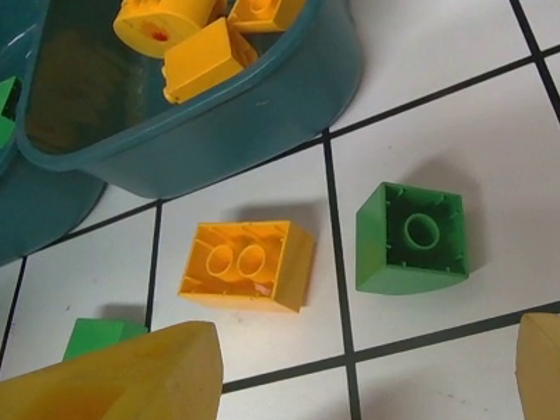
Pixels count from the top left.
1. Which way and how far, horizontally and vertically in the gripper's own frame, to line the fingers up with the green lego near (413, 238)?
It's 1.9 centimeters right and 4.6 centimeters down in the gripper's frame.
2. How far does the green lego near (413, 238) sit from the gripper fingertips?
10.6 centimeters from the fingertips.
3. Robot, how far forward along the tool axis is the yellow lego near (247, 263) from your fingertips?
Close to 10.8 centimeters.
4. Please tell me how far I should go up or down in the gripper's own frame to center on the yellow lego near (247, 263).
Move the gripper 6.8 centimeters down.
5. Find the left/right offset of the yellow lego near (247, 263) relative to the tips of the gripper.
Estimate: 4.5 centimeters left.
